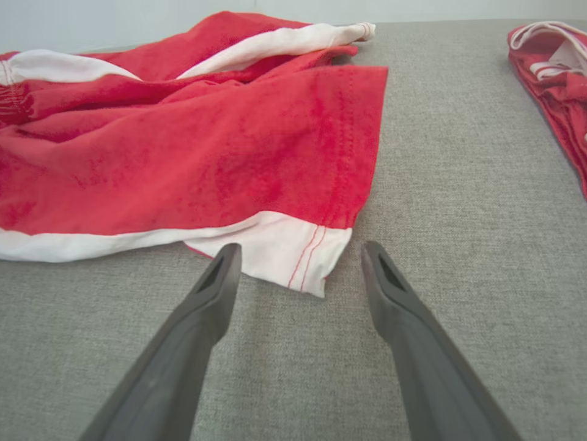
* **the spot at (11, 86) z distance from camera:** 7.5 inches
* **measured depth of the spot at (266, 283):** 5.5 inches
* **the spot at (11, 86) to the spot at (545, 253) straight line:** 12.4 inches
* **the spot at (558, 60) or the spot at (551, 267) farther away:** the spot at (558, 60)
